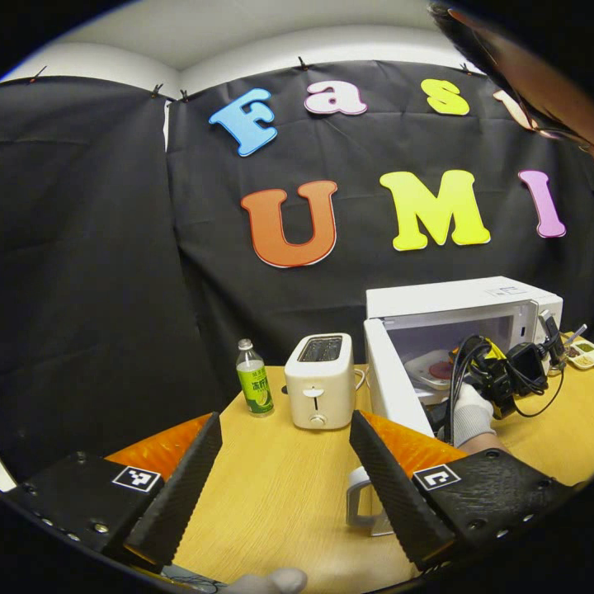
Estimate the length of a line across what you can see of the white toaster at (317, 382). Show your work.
True span: about 12.3 cm
Edge pixels: (286, 385), (355, 379)
Apparent span = sqrt((355 - 286)^2 + (385 - 379)^2) = 69 px
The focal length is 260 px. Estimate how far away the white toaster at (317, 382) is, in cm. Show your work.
Depth = focal length * true span / apparent span = 260 * 12.3 / 69 = 46.3 cm
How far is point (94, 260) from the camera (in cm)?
57.1
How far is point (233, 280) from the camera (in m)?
0.815
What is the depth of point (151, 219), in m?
0.701
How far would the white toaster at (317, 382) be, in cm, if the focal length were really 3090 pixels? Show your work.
Depth = focal length * true span / apparent span = 3090 * 12.3 / 69 = 550.8 cm
